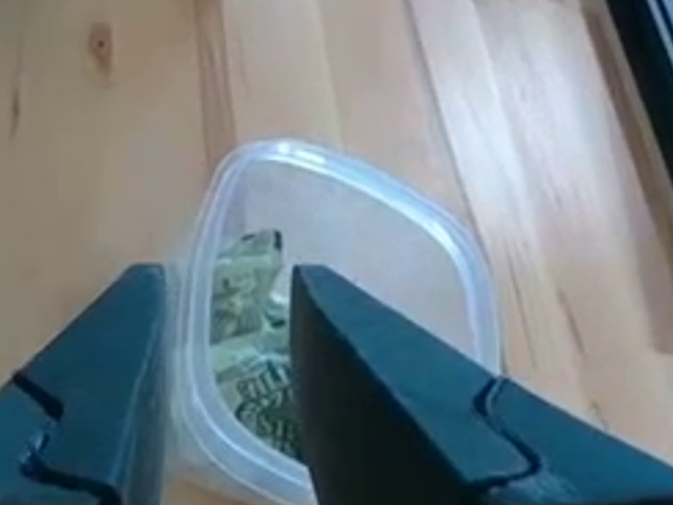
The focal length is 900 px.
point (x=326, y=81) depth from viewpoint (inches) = 12.9
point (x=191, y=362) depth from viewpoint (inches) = 7.6
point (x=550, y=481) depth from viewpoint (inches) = 2.6
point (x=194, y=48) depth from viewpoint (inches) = 11.7
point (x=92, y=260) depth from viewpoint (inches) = 9.6
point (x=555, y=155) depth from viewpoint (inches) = 15.4
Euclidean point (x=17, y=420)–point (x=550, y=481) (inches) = 1.5
